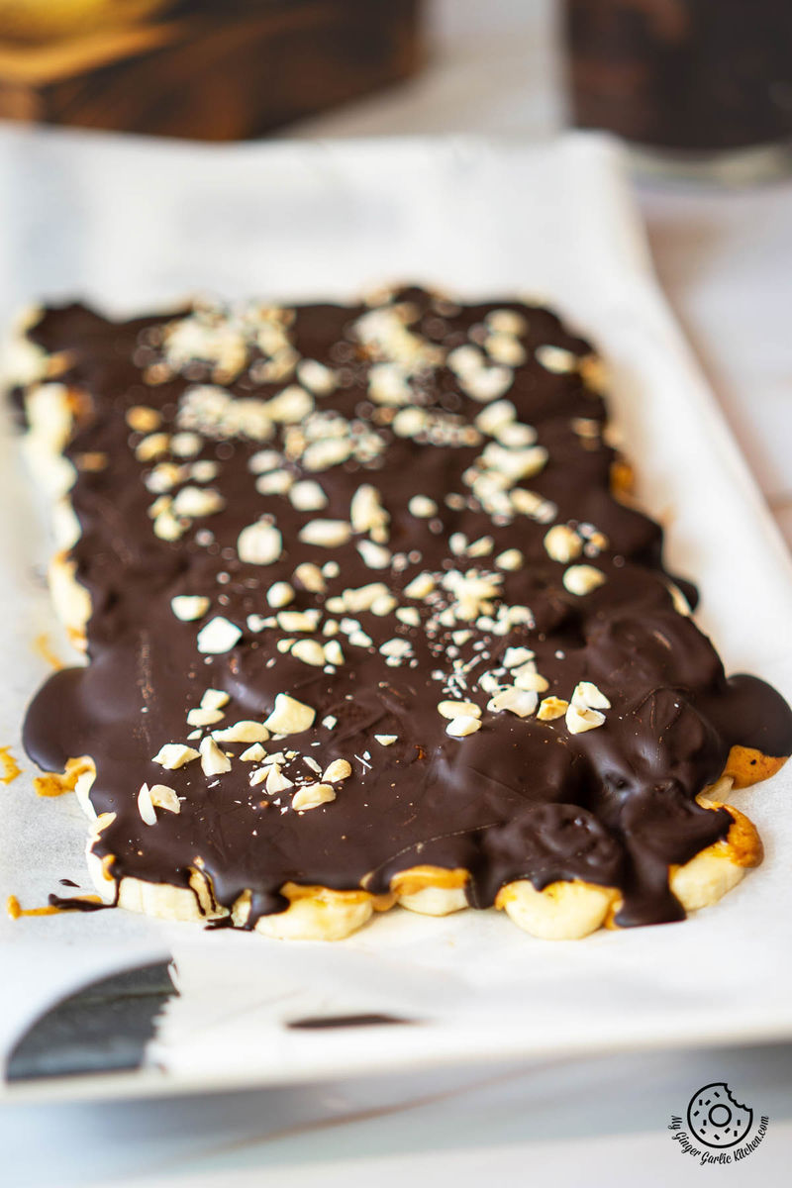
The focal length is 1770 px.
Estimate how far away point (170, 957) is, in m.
0.442
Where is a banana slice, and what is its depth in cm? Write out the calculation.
Position in the image: (557, 908)
Edge pixels: (495, 905), (611, 909)
Span in the image = √((611 - 495)² + (909 - 905)²) = 116 px
Physical span ≈ 2.9 cm
Depth = focal length · physical span / span in the image = 1770 · 2.9 / 116 = 44.2 cm
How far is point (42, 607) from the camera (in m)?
0.565
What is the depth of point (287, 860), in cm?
45.4
